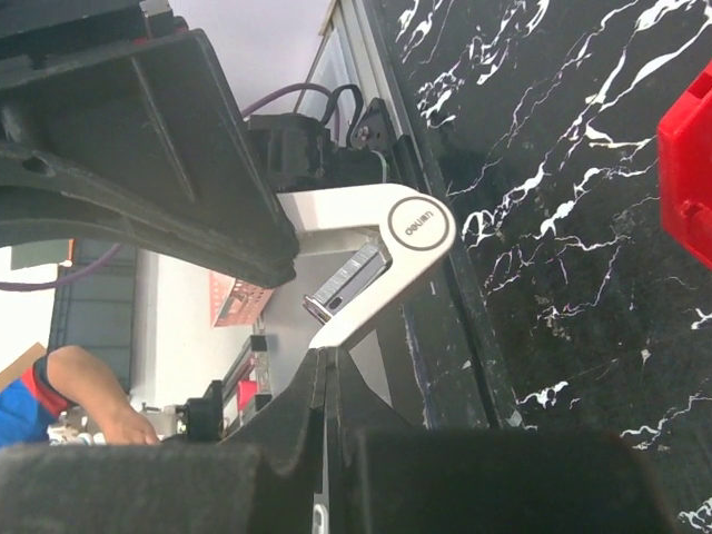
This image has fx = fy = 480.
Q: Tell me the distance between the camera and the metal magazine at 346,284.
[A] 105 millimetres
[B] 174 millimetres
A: B
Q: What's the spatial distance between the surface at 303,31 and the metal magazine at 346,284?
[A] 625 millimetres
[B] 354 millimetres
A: A
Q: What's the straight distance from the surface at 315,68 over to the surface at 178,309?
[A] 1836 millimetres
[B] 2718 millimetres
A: A
